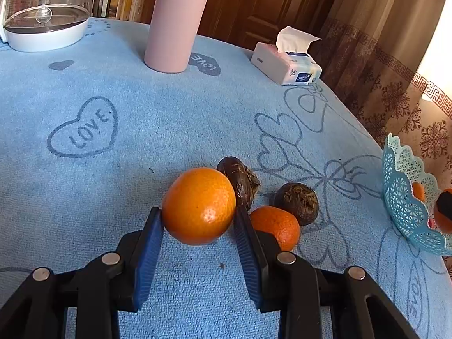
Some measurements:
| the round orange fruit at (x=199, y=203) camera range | 10.6 centimetres |
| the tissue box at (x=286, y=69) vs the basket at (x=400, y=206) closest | the basket |
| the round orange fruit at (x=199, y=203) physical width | 3.4 centimetres |
